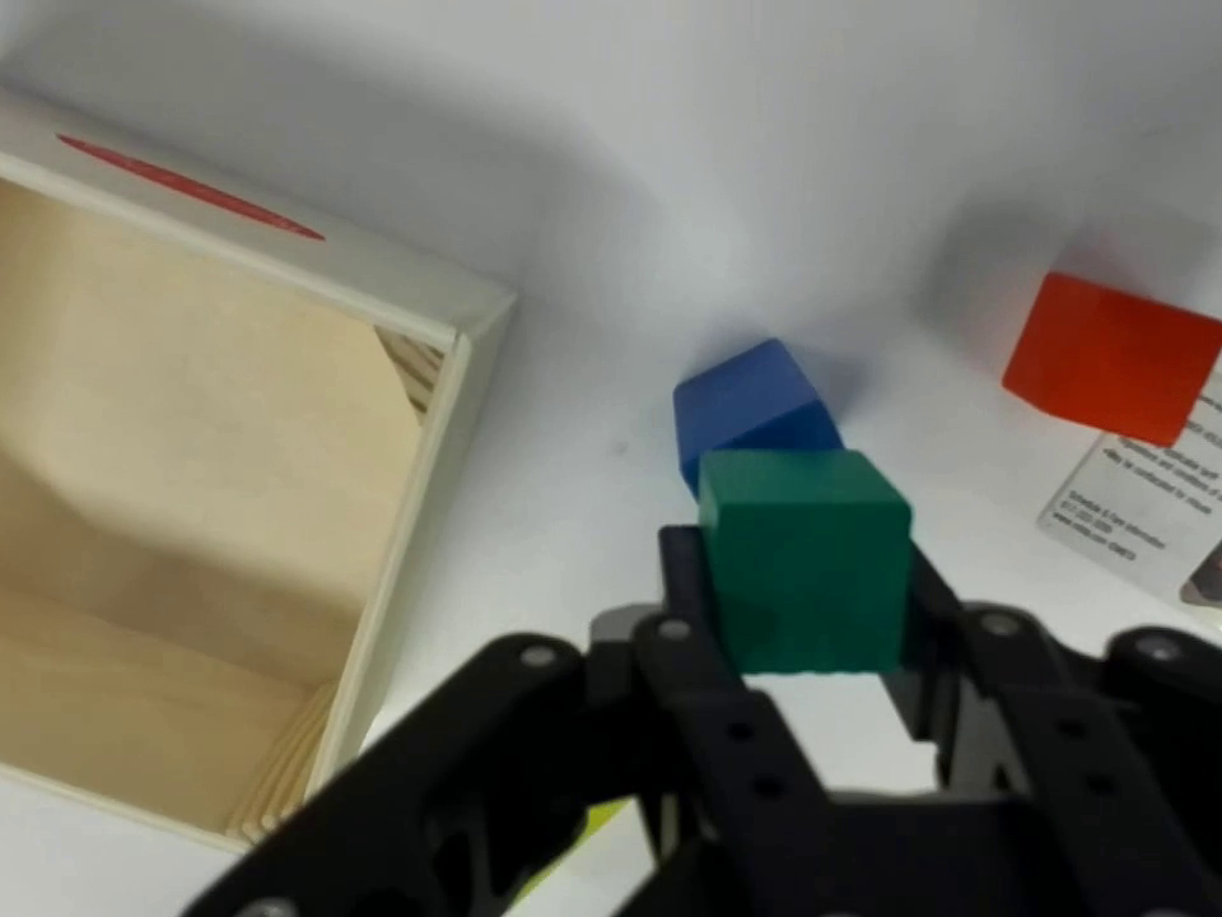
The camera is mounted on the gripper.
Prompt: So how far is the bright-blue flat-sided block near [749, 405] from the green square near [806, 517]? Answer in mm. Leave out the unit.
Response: 53

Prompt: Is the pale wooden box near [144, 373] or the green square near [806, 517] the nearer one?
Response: green square

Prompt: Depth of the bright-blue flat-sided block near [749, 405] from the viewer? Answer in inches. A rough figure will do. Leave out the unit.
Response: 7

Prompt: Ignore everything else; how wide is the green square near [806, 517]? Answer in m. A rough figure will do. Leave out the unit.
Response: 0.03

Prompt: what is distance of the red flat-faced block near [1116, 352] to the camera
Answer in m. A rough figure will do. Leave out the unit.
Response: 0.20

